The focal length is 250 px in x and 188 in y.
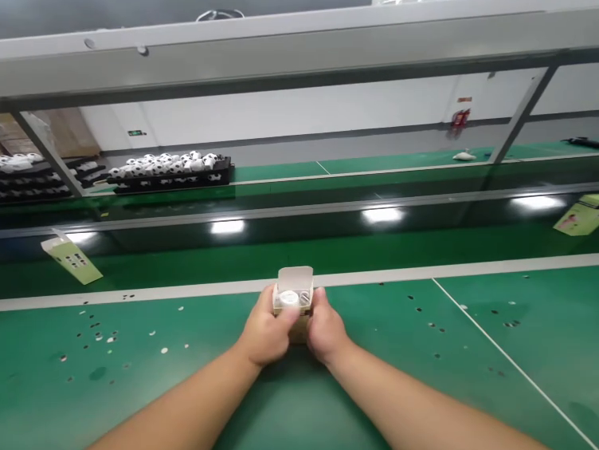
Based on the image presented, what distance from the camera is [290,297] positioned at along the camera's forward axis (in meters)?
0.345

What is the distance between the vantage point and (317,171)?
4.430ft

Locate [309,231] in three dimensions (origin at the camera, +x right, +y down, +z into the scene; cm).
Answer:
(6.1, 5.6, 169.4)

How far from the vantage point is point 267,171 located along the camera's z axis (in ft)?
4.530

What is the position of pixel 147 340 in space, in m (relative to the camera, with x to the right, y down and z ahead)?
(-0.265, 0.267, 0.393)

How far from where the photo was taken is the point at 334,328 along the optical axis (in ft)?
1.051

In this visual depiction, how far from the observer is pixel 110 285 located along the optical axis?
1235mm

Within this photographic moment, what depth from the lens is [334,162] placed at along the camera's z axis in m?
1.407

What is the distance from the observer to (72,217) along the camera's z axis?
1.178 metres

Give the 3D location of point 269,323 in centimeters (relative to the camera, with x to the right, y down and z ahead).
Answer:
(-3.8, 16.6, 30.5)

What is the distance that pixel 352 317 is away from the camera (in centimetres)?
44.8

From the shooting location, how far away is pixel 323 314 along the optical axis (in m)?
0.327

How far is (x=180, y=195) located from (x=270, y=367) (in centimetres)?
111.2
